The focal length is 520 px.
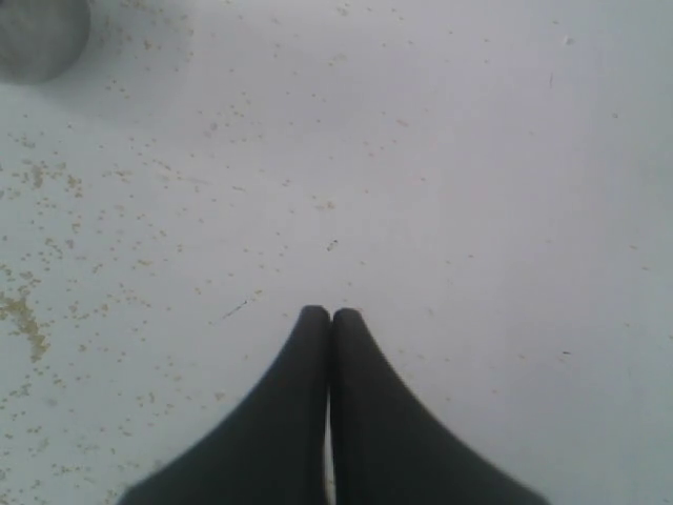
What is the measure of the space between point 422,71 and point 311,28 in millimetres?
71

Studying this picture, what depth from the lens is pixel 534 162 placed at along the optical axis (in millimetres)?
308

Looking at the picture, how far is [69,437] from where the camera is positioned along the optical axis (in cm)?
27.2

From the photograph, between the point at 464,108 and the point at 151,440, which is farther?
the point at 464,108

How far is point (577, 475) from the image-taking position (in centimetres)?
28.3

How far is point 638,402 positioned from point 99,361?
0.968 ft

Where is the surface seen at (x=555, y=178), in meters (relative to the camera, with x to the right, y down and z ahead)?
(0.130, -0.032, 0.307)

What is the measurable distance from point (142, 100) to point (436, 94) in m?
0.172

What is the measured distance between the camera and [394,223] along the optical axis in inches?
11.74

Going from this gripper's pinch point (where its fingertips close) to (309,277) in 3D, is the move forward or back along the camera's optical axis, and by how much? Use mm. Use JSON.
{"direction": "forward", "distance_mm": 171}

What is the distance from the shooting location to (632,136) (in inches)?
12.34

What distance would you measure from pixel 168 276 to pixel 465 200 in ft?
0.570

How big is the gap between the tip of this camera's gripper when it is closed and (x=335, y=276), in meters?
0.172

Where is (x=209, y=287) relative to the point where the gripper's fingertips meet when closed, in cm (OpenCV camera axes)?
(-6.9, -0.2, 16.7)

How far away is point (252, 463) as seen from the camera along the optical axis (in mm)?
63

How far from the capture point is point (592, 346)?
0.962ft

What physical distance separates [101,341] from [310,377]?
230 millimetres

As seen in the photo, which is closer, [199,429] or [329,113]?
[199,429]

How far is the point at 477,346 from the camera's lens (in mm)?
290

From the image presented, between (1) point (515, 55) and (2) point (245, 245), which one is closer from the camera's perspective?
(2) point (245, 245)

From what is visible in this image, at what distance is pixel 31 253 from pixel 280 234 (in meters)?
0.135

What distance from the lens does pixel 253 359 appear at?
0.928 ft

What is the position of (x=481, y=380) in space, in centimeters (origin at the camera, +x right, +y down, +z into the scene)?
(8.1, 8.1, 28.8)

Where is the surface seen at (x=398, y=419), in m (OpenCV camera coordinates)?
(0.009, 0.027, 0.075)

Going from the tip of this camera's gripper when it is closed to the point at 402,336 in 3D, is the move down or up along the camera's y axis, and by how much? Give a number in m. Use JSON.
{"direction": "down", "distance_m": 0.026}
